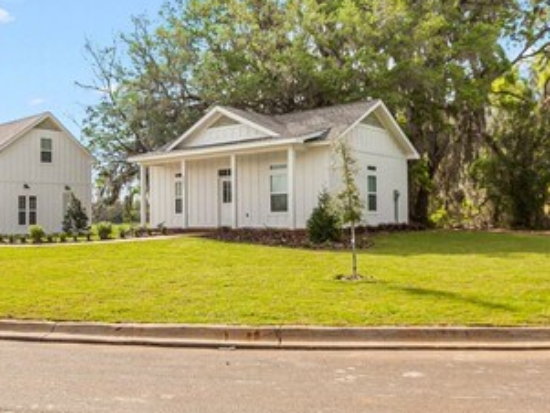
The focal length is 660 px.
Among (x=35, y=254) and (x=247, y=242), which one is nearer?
(x=35, y=254)

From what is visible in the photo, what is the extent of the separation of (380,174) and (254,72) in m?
9.15

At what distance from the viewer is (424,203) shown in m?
37.0

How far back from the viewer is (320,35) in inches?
1289

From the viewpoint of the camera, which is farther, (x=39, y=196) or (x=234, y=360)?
(x=39, y=196)

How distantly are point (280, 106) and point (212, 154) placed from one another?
382 inches

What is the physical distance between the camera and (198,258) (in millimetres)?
17420

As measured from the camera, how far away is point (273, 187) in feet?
84.3

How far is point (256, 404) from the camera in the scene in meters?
6.32

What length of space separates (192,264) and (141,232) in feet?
36.4

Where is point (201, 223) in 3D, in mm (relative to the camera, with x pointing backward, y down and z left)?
(-27242, 713, 3070)

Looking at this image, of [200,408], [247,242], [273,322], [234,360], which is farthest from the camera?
[247,242]

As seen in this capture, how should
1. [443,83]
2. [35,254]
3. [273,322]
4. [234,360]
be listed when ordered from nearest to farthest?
[234,360], [273,322], [35,254], [443,83]

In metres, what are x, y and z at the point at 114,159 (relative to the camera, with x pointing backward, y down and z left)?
(-37.85, -2.73, 9.46)

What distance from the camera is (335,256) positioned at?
18.4 m

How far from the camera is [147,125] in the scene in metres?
35.5

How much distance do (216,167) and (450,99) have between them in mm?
14232

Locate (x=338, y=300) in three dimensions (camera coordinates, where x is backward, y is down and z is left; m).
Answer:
(-11.46, 1.58, -1.04)

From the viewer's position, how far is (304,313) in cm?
1042

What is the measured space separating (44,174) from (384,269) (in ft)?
82.9

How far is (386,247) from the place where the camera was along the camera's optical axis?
2198 cm

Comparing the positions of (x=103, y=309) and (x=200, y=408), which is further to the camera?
(x=103, y=309)

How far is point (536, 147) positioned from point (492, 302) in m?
23.9
